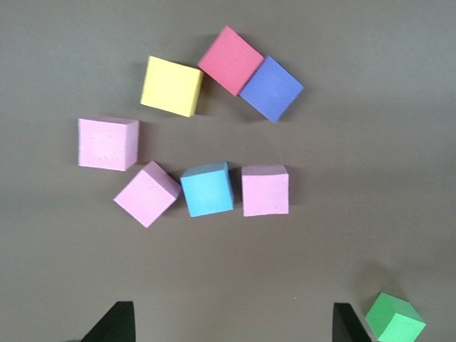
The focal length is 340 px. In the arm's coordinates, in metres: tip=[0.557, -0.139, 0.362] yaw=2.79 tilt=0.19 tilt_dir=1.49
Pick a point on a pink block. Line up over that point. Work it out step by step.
Pink block: pixel (231, 61)
Where the gripper would land: (235, 170)
Gap right in the picture ~ 0.001 m
Gap up in the picture ~ 0.153 m
Picture right, in the arm's axes = (cos(yaw), sin(yaw)) = (cos(2.79), sin(2.79)) = (-0.939, 0.344)
Picture up, in the arm's axes = (-sin(yaw), cos(yaw)) = (-0.344, -0.939)
Move = gap right * picture right + gap up * picture up = 0.001 * (-0.939, 0.344) + 0.153 * (-0.344, -0.939) = (-0.054, -0.143) m
New position = tip + move = (0.557, -0.139) + (-0.054, -0.143) = (0.503, -0.282) m
Distance to move = sqrt((-0.054)**2 + (-0.143)**2) = 0.153 m
Lined up to begin with (within 0.02 m)? 0.153 >= 0.02, so no
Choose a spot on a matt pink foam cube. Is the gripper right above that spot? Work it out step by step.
Matt pink foam cube: pixel (108, 139)
Where the gripper would land: (235, 170)
Gap right in the picture ~ -0.164 m
Gap up in the picture ~ 0.060 m
Picture right, in the arm's axes = (cos(yaw), sin(yaw)) = (cos(2.79), sin(2.79)) = (-0.939, 0.344)
Picture up, in the arm's axes = (-sin(yaw), cos(yaw)) = (-0.344, -0.939)
Move = gap right * picture right + gap up * picture up = -0.164 * (-0.939, 0.344) + 0.060 * (-0.344, -0.939) = (0.133, -0.113) m
New position = tip + move = (0.557, -0.139) + (0.133, -0.113) = (0.690, -0.252) m
Distance to move = sqrt(0.133**2 + (-0.113)**2) = 0.175 m
Lined up (within 0.02 m)? 0.175 >= 0.02, so no
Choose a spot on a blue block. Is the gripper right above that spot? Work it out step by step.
Blue block: pixel (272, 88)
Where the gripper would land: (235, 170)
Gap right in the picture ~ 0.052 m
Gap up in the picture ~ 0.118 m
Picture right, in the arm's axes = (cos(yaw), sin(yaw)) = (cos(2.79), sin(2.79)) = (-0.939, 0.344)
Picture up, in the arm's axes = (-sin(yaw), cos(yaw)) = (-0.344, -0.939)
Move = gap right * picture right + gap up * picture up = 0.052 * (-0.939, 0.344) + 0.118 * (-0.344, -0.939) = (-0.089, -0.093) m
New position = tip + move = (0.557, -0.139) + (-0.089, -0.093) = (0.468, -0.232) m
Distance to move = sqrt((-0.089)**2 + (-0.093)**2) = 0.129 m
Lined up (within 0.02 m)? 0.129 >= 0.02, so no
